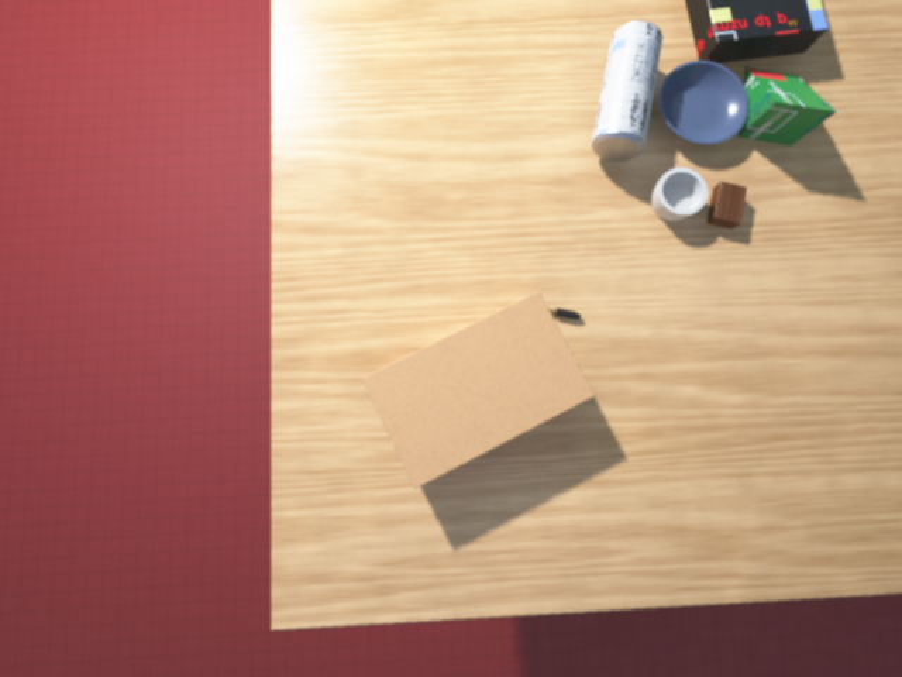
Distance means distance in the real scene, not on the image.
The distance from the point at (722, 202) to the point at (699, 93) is 135 millimeters.
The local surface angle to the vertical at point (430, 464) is 90 degrees.
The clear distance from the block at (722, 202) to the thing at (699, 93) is 41 millimeters.
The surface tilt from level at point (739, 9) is 0 degrees.
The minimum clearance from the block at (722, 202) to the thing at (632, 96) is 92 millimeters.
